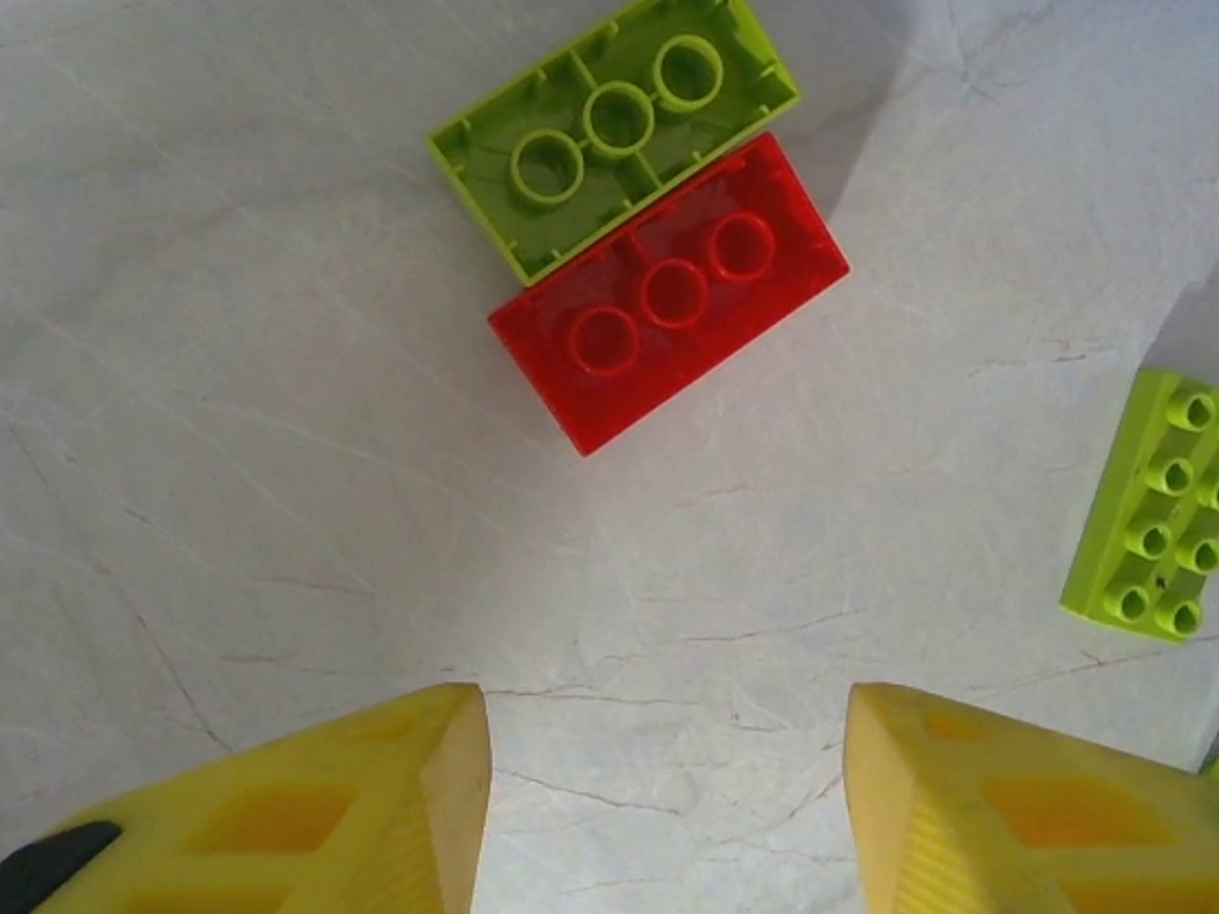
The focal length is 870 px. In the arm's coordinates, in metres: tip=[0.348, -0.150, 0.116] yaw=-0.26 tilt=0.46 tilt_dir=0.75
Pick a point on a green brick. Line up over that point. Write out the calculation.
Green brick: at (659, 91)
Going straight down, the gripper lands at: (547, 538)
Error right in the image ≈ 0.018 m
Error up in the image ≈ 0.088 m
Image right, in the arm's axes = (cos(yaw), sin(yaw)) = (cos(-0.26), sin(-0.26)) = (0.966, -0.257)
Image up, in the arm's axes = (-sin(yaw), cos(yaw)) = (0.257, 0.966)
Move = error right × image right + error up × image up = 0.018 × (0.966, -0.257) + 0.088 × (0.257, 0.966) = (0.040, 0.080) m
Goal = tip + move = (0.348, -0.150) + (0.040, 0.080) = (0.388, -0.070) m
Length of the move = √(0.040² + 0.080²) = 0.089 m
Already lined up (within 0.02 m)? 0.089 ≥ 0.02, so no
